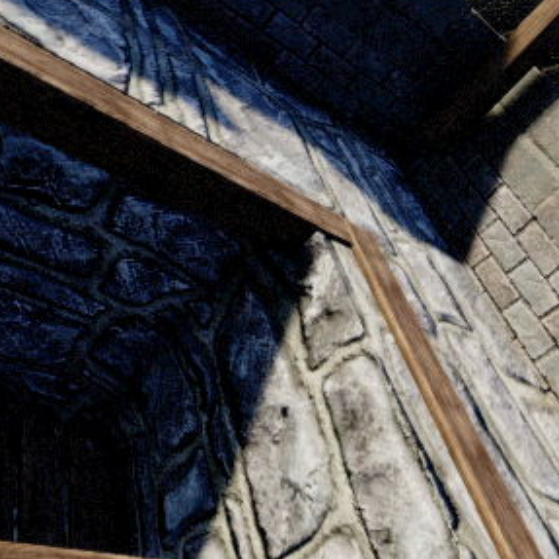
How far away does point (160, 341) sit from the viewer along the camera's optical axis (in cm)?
343

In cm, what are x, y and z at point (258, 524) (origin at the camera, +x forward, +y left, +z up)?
(252, 9, -103)

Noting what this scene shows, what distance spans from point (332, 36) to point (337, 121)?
604 millimetres

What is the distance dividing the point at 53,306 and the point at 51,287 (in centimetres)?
14

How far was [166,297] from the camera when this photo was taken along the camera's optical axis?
3.28m

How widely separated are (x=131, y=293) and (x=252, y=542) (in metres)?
1.46

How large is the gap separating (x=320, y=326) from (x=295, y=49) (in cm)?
227

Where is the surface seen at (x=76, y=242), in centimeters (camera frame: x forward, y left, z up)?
(297, 100, 17)

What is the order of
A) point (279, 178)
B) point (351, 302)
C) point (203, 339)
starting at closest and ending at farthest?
point (351, 302) → point (279, 178) → point (203, 339)

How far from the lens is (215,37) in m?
4.03

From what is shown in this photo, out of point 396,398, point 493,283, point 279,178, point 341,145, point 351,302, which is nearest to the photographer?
point 396,398

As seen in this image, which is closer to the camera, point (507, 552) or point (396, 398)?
point (507, 552)

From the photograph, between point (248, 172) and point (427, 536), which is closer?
point (427, 536)

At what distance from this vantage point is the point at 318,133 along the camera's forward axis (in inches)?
160

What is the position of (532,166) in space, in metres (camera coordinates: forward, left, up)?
(4.04, -1.49, 0.65)

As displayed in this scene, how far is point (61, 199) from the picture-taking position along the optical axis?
2798 mm

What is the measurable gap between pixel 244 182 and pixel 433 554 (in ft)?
5.13

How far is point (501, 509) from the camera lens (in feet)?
6.91

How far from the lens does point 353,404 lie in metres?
2.37

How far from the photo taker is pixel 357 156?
4310 mm

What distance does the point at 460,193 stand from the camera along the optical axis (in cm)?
439

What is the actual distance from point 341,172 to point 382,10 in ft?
3.78

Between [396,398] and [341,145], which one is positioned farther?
[341,145]
